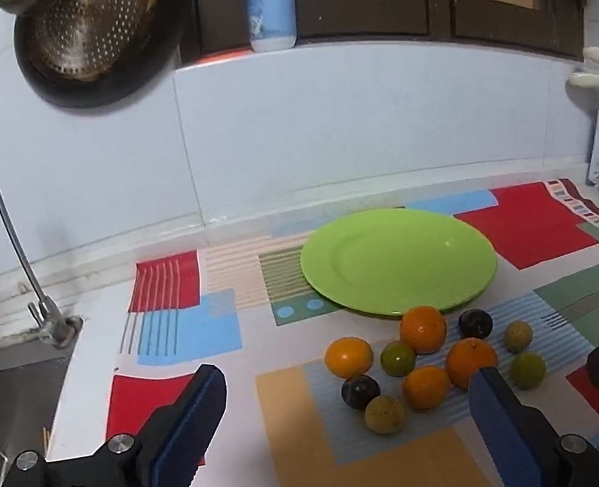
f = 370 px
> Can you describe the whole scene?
A kitchen counter with a colorful patchwork-patterned covering holds an empty green plate and a cluster of small orange, green, dark and tan round items. Two dark gripper fingers reach in from the bottom of the view. A perforated metal utensil and a dark pan hang at the upper left, and part of a sink is visible at the lower left.
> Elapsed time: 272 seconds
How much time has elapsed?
The elapsed time is 272 seconds.
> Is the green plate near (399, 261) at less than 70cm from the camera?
Yep.
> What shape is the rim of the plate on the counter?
Round, with a smooth edge
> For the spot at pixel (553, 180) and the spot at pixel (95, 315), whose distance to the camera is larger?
spot at pixel (553, 180)
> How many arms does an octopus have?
An octopus has eight arms.
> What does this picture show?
A robot gripper is positioned over a kitchen counter that holds a green plate and a group of small round fruits.
